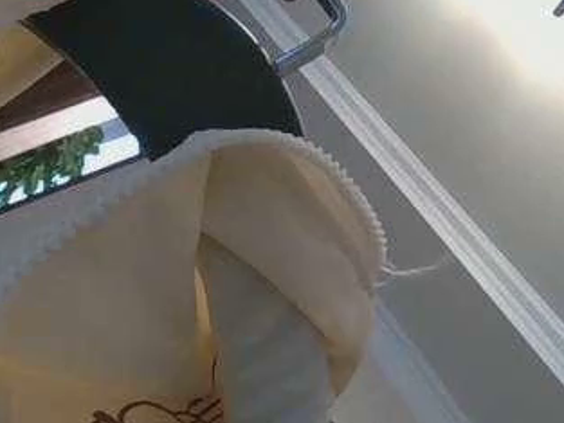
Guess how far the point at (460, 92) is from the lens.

~2.92 metres

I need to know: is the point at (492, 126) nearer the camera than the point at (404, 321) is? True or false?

true

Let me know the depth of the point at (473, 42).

~2.73 metres

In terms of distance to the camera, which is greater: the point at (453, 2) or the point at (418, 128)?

the point at (418, 128)

